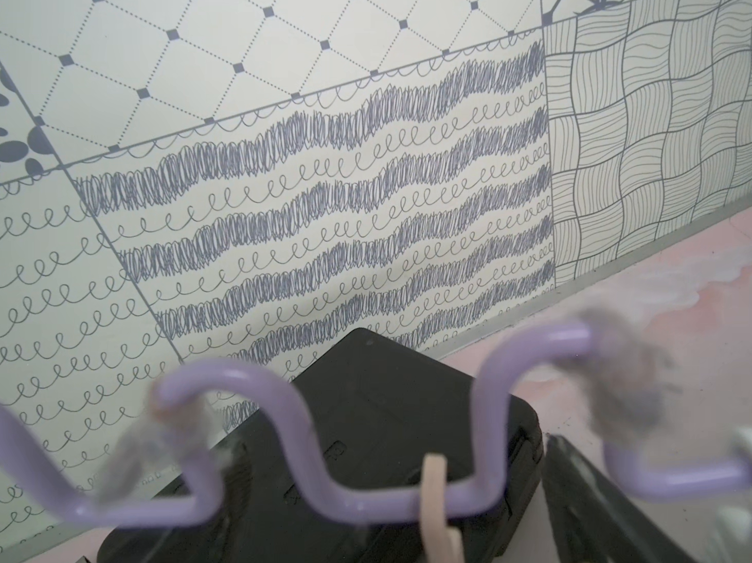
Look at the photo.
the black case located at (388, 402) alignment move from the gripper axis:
left: 0.6 centimetres; down: 10.8 centimetres
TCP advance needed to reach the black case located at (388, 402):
11.7 centimetres
